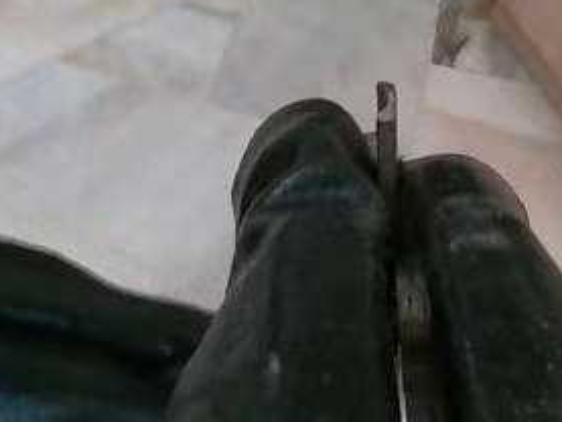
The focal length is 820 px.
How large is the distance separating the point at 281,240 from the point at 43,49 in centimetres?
122.1

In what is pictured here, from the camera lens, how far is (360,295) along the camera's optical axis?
0.064 m

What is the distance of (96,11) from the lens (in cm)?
128.2

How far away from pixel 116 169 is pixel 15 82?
0.206 meters

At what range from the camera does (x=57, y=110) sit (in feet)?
3.796

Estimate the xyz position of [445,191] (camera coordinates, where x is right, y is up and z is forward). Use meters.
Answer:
(0.016, 0.002, 0.080)

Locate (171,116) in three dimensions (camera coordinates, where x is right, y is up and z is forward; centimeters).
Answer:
(-15.5, 13.6, 118.4)

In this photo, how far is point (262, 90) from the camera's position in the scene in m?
1.247

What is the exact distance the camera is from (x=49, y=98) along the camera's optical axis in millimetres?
1166

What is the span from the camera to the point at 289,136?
9.4cm

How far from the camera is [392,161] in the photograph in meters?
0.095

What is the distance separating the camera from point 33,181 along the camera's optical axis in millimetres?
1083

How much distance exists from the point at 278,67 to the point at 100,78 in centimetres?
27.1

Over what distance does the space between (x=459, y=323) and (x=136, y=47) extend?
48.70 inches

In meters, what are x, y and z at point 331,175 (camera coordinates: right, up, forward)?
(0.005, 0.004, 0.081)

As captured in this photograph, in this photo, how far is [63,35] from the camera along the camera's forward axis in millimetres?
1242

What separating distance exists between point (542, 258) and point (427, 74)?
1309mm
